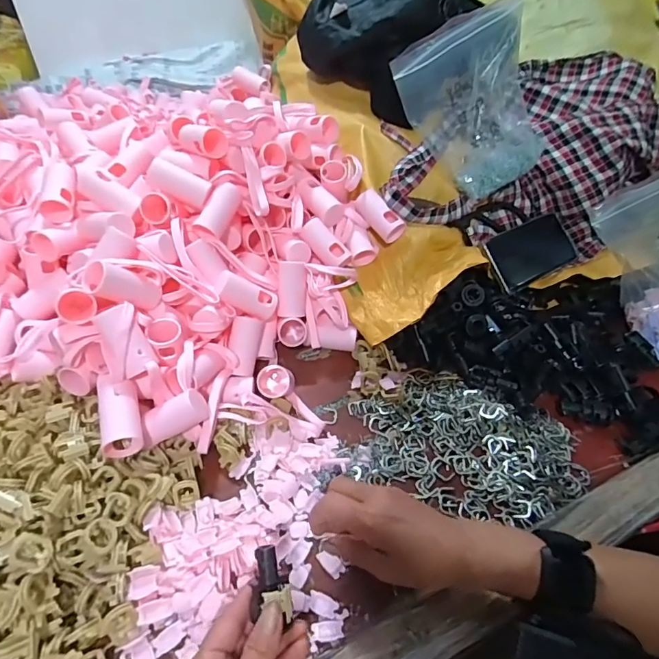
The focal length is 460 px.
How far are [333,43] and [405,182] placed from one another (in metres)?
0.197

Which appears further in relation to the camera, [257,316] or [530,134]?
[530,134]

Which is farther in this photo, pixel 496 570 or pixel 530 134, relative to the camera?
pixel 530 134

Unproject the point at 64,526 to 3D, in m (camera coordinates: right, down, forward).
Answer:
(-0.202, 0.151, 0.360)

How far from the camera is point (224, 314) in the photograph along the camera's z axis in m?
0.477

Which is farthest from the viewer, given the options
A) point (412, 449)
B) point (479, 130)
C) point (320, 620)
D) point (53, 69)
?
point (53, 69)

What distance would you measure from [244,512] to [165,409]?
11.4cm

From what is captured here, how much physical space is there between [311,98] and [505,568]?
64.5 cm

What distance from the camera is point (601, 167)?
1.960ft

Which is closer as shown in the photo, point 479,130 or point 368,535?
point 368,535

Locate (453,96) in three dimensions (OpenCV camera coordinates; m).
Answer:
(0.154, -0.286, 0.558)

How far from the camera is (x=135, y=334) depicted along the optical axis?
41.1 centimetres

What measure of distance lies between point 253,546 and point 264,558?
0.231 ft

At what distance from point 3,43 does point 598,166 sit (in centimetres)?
112.5

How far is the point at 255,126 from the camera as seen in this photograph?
51.9cm

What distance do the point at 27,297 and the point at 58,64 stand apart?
0.698 metres

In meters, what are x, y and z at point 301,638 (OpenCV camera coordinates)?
(-0.018, 0.202, 0.299)

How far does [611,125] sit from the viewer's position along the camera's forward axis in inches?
23.26

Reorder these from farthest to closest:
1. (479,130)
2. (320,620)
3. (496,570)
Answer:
(479,130)
(320,620)
(496,570)

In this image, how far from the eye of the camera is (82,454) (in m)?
0.390

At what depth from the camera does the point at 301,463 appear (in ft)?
1.439

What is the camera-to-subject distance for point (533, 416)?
0.485 metres

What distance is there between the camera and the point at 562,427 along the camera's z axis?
1.582ft
